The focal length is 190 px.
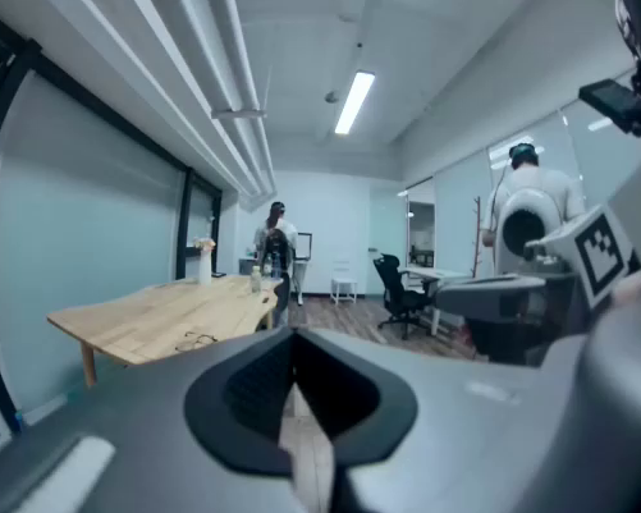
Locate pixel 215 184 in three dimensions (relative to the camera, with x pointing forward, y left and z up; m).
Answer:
(2.286, 1.432, 0.981)

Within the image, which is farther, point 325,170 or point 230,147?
point 325,170

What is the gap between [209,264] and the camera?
4.029 ft

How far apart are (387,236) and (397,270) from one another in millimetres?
1969

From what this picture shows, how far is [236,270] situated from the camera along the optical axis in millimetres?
2924

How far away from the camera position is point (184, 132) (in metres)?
1.042

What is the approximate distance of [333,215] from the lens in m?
3.878

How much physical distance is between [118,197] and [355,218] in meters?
3.763

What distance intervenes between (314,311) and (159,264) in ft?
7.605

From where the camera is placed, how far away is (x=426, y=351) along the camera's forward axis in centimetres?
196.2

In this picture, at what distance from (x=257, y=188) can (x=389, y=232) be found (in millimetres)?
2850

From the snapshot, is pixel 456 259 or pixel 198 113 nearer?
pixel 198 113

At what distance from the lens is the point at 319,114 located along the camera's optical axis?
2.957 m

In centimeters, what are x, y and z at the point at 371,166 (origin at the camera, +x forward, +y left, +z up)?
(400.8, -118.0, 195.7)

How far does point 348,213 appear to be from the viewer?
12.886 feet

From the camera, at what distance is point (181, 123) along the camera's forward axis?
97.0cm

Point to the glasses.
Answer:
(197,339)

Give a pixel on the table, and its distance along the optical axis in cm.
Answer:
[141, 317], 53.9 cm

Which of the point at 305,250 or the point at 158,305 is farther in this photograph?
the point at 305,250
